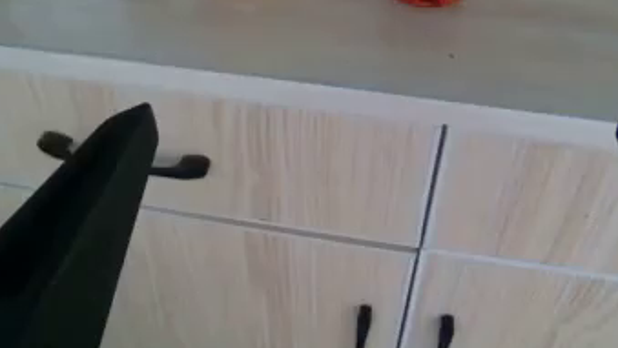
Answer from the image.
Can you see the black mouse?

no

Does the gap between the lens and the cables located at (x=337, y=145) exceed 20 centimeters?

no cables in view

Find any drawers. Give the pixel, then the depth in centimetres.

(x=279, y=183), 44.1 centimeters

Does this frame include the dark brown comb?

no

